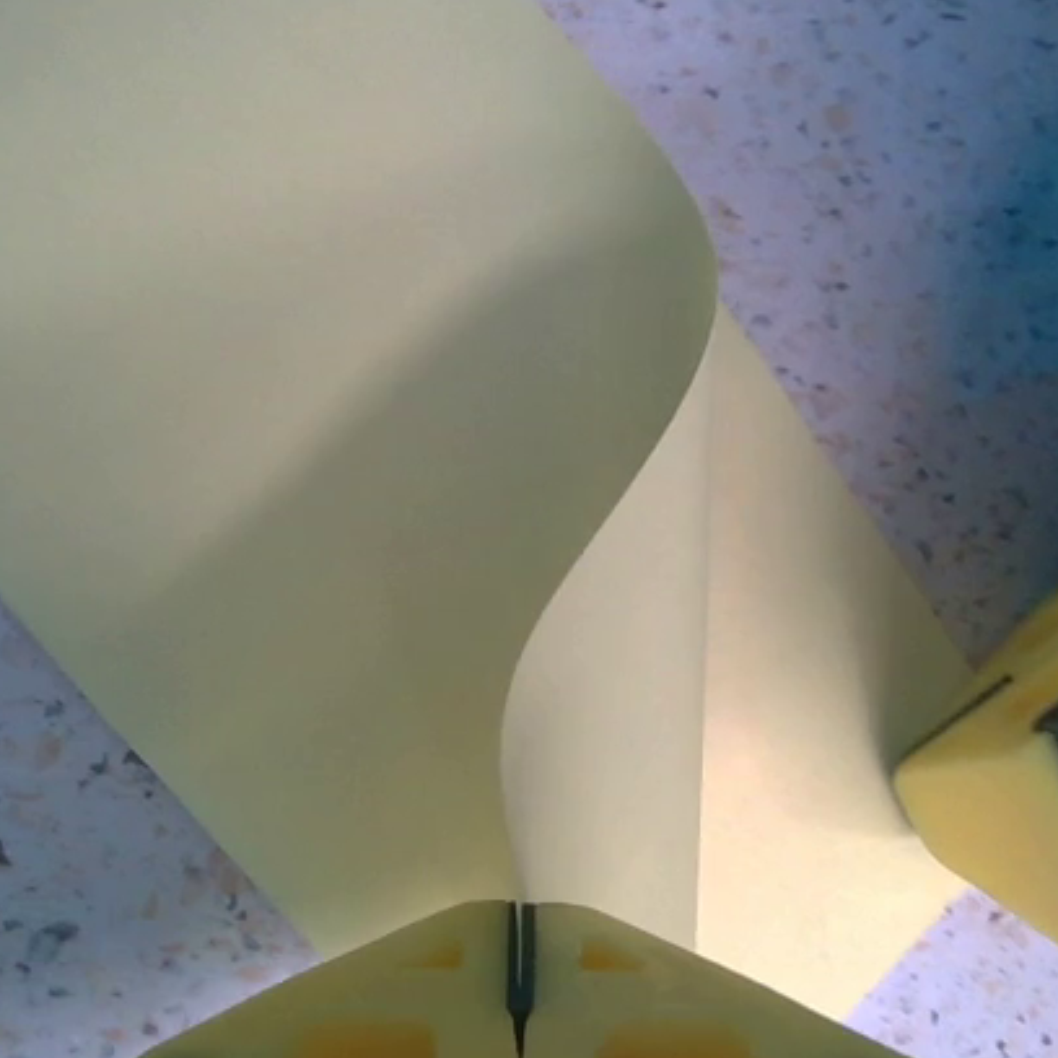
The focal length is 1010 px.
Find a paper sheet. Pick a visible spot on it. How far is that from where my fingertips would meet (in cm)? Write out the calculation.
Where the fingertips would meet: at (524, 958), depth ≈ 9.3 cm
Paper sheet: at (265, 304), depth ≈ 12.1 cm
Forward = object depth - fingertip depth = 12.1 - 9.3 = 2.8 cm
Right of the fingertips ≈ -3.1 cm
Down from the fingertips ≈ -6.8 cm
Distance = √(forward² + right² + down²) = √(2.8² + (-3.1)² + (-6.8)²) = 8.0 cm
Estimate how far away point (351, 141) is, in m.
0.124
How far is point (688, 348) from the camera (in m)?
0.137
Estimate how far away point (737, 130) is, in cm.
13.9
